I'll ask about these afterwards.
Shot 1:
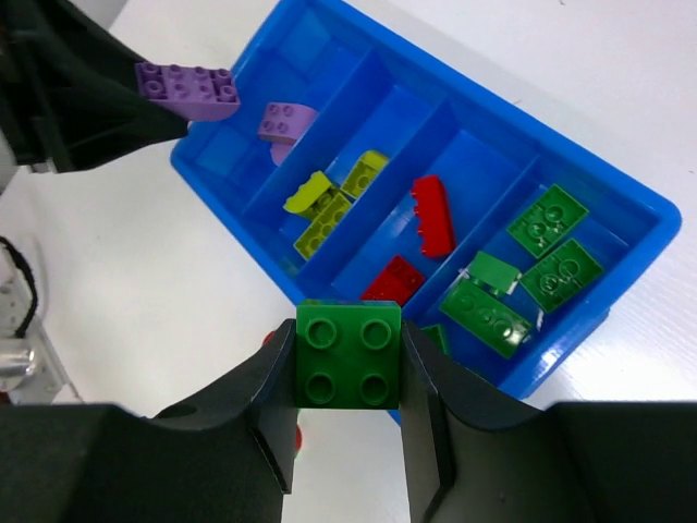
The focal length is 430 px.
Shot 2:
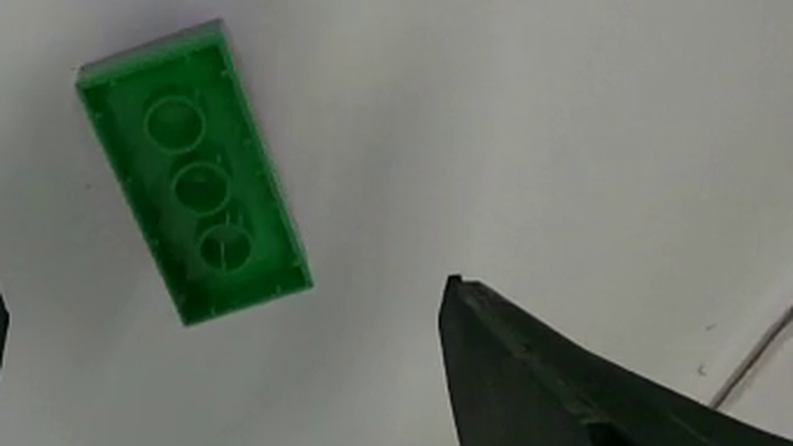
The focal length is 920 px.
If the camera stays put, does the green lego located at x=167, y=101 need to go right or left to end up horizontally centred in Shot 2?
right
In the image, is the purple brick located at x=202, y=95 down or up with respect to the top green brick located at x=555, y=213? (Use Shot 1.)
up
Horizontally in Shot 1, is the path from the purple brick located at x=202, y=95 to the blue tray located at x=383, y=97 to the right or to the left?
right
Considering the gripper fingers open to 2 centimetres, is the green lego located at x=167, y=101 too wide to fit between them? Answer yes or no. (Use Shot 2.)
Yes
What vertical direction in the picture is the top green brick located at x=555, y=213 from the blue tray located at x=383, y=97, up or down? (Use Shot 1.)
down
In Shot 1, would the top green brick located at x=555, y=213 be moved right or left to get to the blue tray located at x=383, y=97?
left
